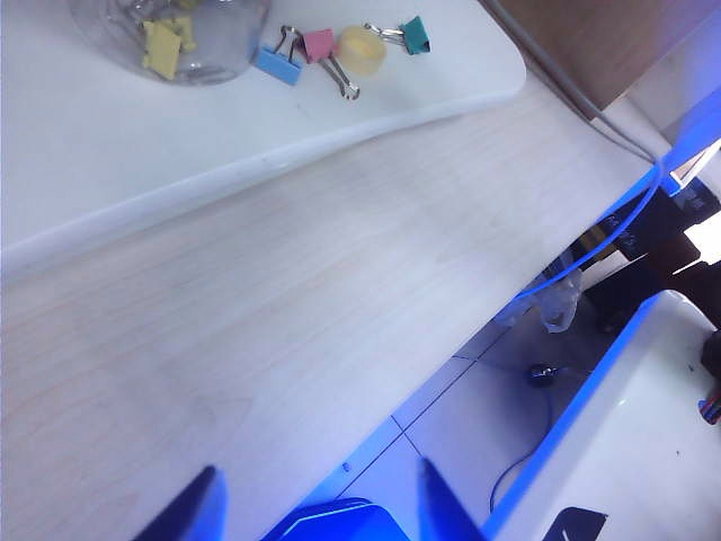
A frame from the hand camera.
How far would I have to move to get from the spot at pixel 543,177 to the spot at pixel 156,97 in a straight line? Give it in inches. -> 14.2
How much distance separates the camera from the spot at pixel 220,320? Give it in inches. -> 11.1
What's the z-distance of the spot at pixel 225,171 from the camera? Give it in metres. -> 0.263
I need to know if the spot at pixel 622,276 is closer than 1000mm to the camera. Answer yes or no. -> no
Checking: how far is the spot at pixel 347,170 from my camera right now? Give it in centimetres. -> 38.1
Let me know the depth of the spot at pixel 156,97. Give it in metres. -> 0.261
